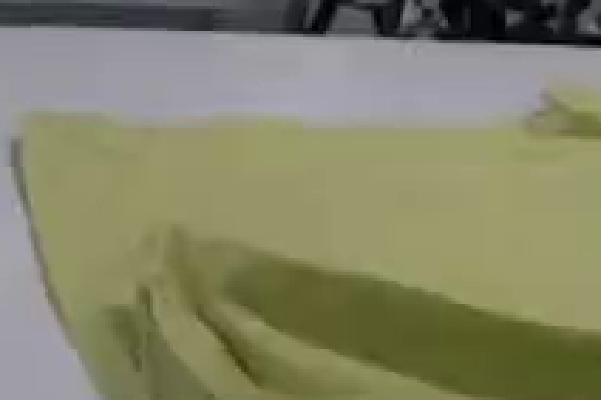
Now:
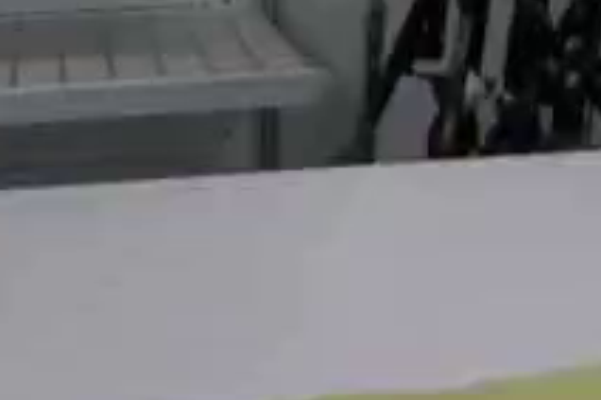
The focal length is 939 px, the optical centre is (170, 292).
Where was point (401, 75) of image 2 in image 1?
[341, 0]
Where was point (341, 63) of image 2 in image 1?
out of view
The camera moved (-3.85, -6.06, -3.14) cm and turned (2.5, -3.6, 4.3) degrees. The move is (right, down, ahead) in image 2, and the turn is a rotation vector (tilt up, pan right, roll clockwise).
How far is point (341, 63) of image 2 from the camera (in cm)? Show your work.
Match in image 1: out of view, so can't triangulate
Depth: about 104.3 cm
